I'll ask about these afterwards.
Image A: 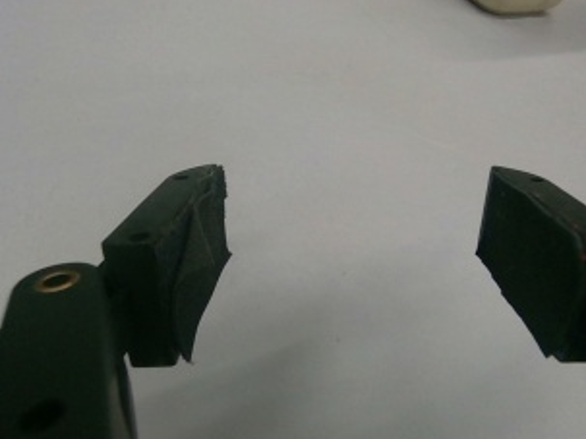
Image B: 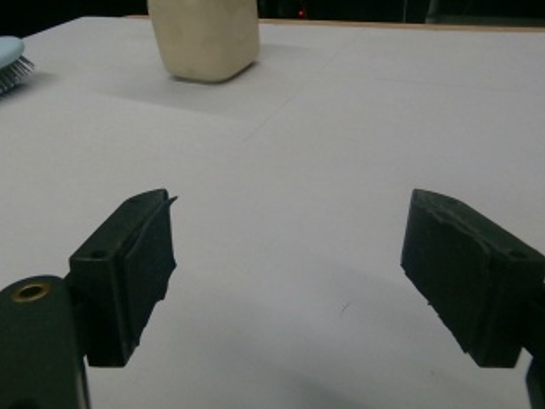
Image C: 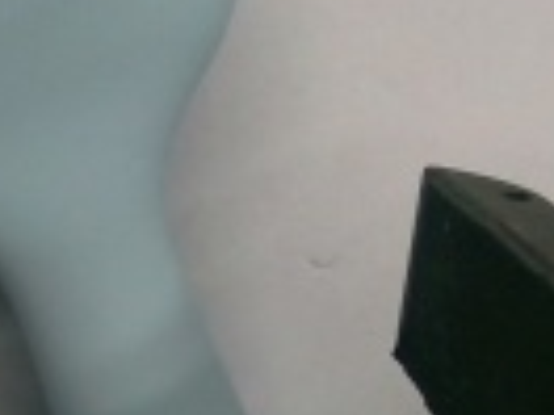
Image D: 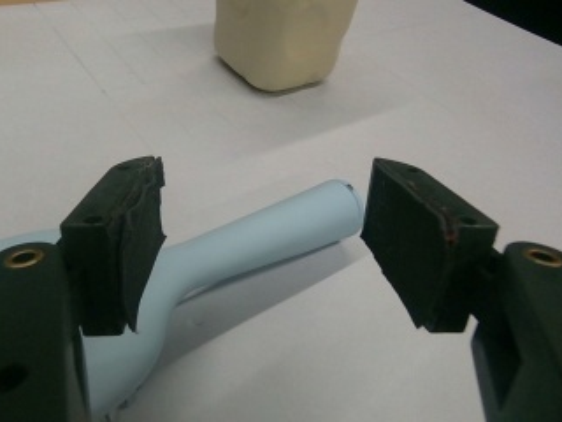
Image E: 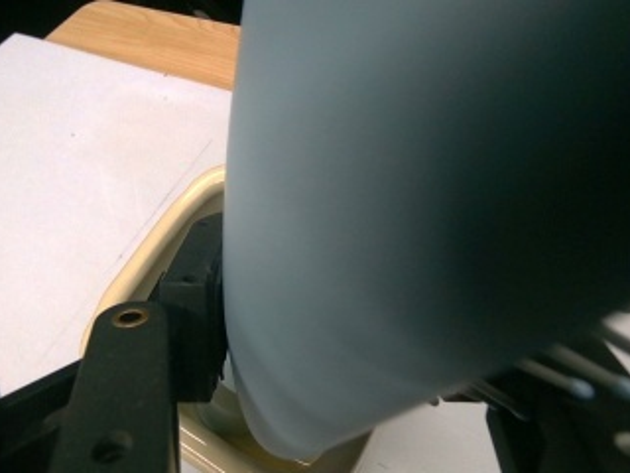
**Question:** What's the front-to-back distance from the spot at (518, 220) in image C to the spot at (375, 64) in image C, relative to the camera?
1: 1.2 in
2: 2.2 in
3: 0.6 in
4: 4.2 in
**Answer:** 2

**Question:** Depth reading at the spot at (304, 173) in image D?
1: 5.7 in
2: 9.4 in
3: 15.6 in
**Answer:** 2

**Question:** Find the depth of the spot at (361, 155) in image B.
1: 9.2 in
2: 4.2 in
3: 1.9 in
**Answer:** 1

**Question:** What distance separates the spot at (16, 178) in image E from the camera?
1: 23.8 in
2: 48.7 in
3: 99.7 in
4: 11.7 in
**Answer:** 4

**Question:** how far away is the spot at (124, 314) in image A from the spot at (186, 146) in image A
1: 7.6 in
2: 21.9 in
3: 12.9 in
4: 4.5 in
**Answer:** 4

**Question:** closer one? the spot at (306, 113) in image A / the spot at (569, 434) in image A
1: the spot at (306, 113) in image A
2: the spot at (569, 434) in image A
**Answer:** 2

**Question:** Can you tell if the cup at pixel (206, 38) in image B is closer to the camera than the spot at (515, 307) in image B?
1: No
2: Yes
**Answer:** 1

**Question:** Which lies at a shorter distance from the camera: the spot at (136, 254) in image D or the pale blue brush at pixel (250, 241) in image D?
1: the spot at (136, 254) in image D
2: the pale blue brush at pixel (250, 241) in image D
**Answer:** 1

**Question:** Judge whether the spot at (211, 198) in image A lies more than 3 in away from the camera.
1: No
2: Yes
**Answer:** 2

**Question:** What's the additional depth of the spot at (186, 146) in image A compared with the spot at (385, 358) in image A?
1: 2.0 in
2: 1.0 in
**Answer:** 1

